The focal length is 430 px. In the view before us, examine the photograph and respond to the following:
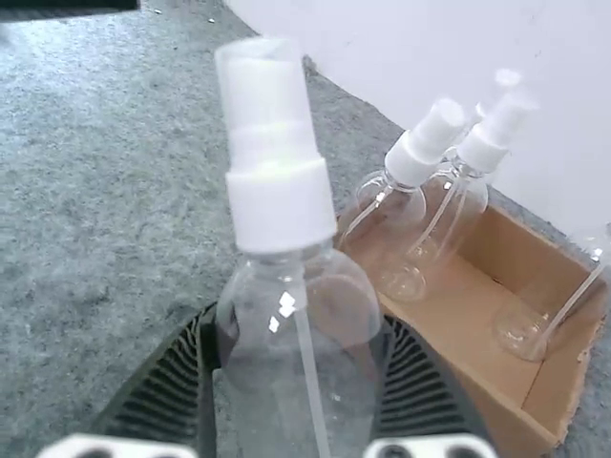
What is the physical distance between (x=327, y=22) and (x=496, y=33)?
20.0 cm

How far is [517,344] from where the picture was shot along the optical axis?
0.933ft

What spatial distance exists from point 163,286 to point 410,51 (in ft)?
1.198

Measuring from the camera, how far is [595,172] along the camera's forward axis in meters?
0.401

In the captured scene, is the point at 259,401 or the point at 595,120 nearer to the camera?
the point at 259,401

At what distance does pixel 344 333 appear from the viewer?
11.4 centimetres

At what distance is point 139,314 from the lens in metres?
0.231

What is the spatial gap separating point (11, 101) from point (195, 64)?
0.572ft

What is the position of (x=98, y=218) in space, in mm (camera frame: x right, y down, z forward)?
(-133, -7, 267)

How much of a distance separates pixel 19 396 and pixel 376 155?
13.53 inches

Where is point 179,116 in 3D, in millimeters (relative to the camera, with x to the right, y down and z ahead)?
(-114, -96, 366)

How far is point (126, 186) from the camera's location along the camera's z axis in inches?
11.50

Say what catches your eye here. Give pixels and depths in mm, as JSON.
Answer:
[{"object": "box floor", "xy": [497, 286], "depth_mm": 328}, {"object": "bottle", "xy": [297, 315], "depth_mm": 110}]

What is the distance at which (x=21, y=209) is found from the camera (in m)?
0.255

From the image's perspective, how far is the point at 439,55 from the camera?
447mm

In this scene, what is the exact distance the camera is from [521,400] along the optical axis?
257 millimetres

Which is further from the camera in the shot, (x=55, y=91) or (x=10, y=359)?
(x=55, y=91)

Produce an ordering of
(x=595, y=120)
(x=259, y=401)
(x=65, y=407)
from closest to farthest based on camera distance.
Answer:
(x=259, y=401), (x=65, y=407), (x=595, y=120)
